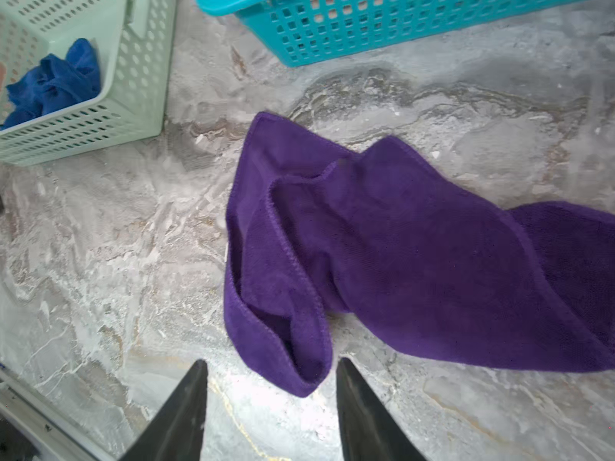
Estimate how far the teal basket @ (310, 31) sits to the left or right of the gripper tips.
A: right by 35 millimetres
B: left by 35 millimetres
A
I want to know the distance between the gripper fingertips and the royal blue terry towel @ (59, 83).
A: 237 millimetres
B: 424 millimetres
C: 758 millimetres
B
How far does the hand have to reach forward to get level with the teal basket @ (310, 31)?
A: 142 millimetres
B: 200 millimetres
B
